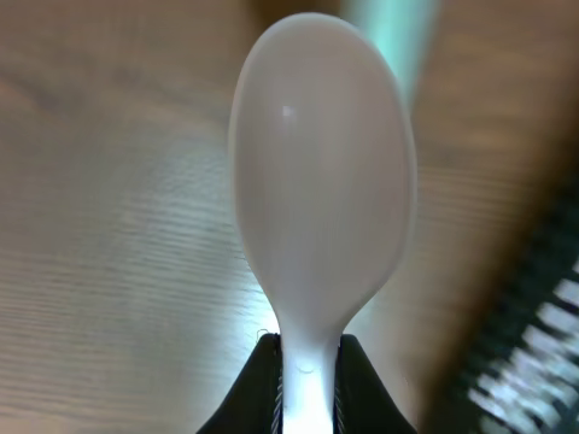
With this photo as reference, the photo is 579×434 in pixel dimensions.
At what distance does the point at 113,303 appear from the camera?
0.632ft

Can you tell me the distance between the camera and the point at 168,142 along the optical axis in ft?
0.523

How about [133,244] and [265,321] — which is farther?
[265,321]

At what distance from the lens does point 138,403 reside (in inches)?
8.80

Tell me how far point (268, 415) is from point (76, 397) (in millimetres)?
205

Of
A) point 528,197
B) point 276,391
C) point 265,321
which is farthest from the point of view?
point 265,321

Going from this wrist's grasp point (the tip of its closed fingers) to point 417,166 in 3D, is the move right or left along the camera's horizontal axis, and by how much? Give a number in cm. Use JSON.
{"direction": "right", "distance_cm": 5.3}

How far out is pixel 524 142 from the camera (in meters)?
0.164

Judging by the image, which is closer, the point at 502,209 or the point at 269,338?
the point at 269,338

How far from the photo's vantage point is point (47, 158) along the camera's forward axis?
0.527 feet

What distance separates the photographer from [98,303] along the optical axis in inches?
7.57

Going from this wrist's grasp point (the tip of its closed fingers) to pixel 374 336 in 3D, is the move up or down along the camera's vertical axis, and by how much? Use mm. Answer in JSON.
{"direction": "down", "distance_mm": 30}

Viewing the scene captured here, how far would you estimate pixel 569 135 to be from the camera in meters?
0.163

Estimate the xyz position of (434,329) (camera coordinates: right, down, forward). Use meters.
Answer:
(0.078, 0.061, 0.207)

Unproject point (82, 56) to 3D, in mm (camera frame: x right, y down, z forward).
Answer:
(-75, -59, 145)

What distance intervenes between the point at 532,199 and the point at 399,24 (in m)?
0.101

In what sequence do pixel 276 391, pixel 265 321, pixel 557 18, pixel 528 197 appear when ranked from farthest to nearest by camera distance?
1. pixel 265 321
2. pixel 528 197
3. pixel 557 18
4. pixel 276 391

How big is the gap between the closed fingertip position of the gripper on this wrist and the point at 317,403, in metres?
0.015

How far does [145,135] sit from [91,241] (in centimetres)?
5.7

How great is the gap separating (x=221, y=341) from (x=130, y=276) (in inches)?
2.25

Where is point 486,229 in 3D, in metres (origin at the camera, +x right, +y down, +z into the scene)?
(0.093, 0.006, 0.181)

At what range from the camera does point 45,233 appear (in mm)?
175

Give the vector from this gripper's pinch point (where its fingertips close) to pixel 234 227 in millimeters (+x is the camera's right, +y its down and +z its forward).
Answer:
(-27, -29, 81)

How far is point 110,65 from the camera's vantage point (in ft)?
0.480

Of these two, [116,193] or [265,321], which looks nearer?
[116,193]

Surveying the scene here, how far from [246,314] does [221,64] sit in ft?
0.386

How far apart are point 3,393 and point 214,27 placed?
222 mm
